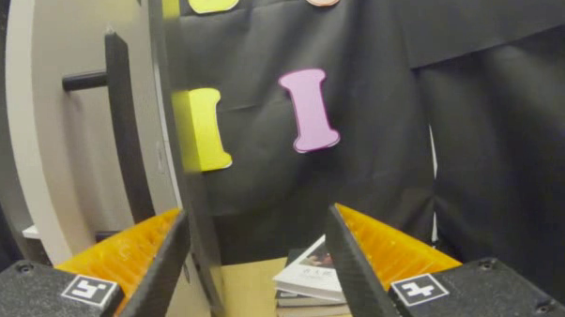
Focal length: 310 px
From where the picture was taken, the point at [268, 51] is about 27.0cm away.
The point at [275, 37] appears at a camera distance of 27.0cm.
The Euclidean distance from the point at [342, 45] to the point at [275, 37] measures 6.8cm.
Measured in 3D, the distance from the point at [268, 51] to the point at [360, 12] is 10.9cm.
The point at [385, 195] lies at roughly 30.6cm from the camera.
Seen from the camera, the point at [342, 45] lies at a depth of 27.3cm.
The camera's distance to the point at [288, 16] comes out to 26.8cm.
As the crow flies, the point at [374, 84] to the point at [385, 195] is 13.1cm.
